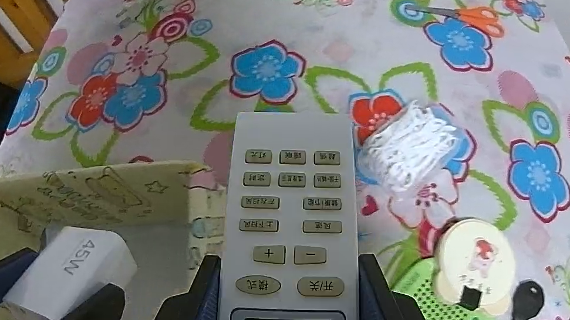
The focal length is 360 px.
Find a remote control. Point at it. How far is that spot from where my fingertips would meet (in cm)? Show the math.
Where the fingertips would meet: pixel (291, 273), depth ≈ 12.9 cm
Remote control: pixel (286, 319), depth ≈ 10.2 cm
Forward = object depth − fingertip depth = 10.2 − 12.9 = -2.7 cm
Right of the fingertips ≈ -0.2 cm
Down from the fingertips ≈ 0.7 cm
Total distance = √(forward² + right² + down²) = √((-2.7)² + (-0.2)² + 0.7²) = 2.8 cm
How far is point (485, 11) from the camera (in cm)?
37.9
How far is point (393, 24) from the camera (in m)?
0.368
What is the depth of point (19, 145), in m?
0.331
